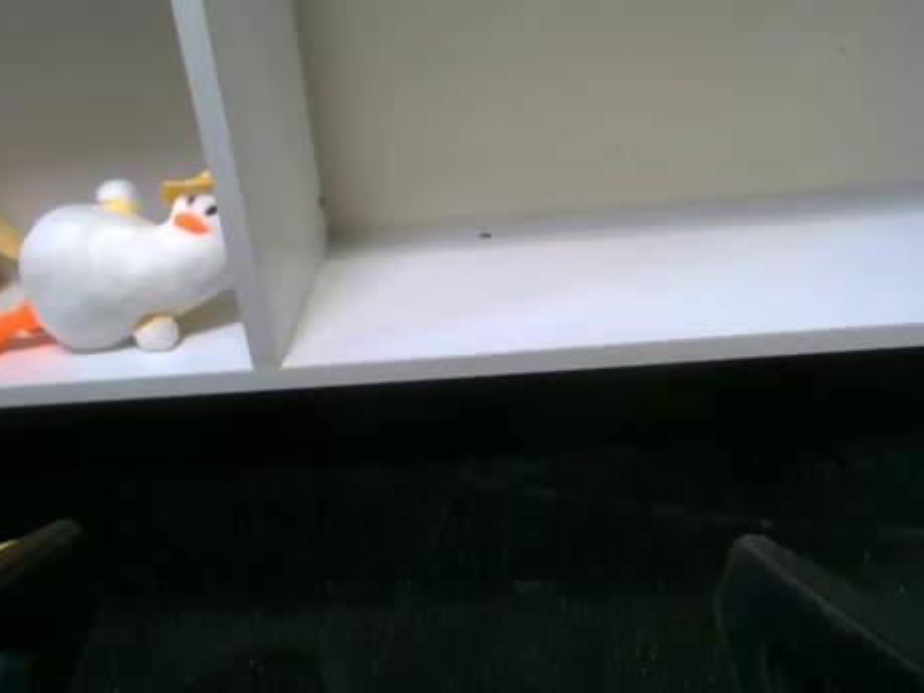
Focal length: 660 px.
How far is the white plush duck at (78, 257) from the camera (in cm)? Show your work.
Real size ≈ 7.5 cm
Edge pixels: (75, 205), (85, 350)
Size in pixels = sqrt((85 - 75)^2 + (350 - 205)^2) = 145 px
Distance = focal length * real size / size in pixels = 660 * 7.5 / 145 = 34.1 cm
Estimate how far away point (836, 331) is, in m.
0.30
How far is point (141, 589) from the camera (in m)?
0.32
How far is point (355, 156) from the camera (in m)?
0.46
